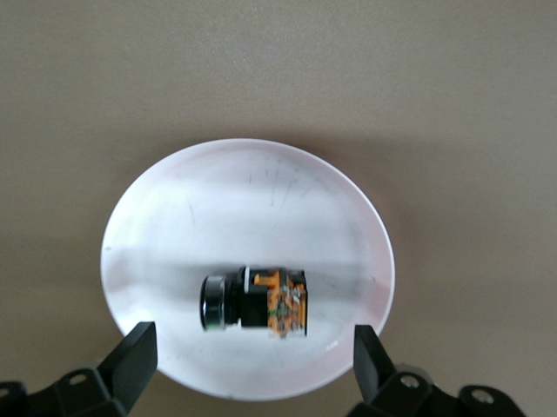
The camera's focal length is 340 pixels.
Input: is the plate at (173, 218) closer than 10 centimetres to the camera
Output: no
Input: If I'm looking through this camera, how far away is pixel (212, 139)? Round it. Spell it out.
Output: twenty-one centimetres
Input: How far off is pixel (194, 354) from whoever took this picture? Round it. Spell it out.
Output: twenty-five centimetres
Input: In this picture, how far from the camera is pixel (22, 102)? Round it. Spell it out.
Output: twenty centimetres
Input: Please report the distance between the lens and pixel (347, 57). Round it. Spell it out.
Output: nineteen centimetres
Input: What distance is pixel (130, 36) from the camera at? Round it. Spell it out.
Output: nineteen centimetres
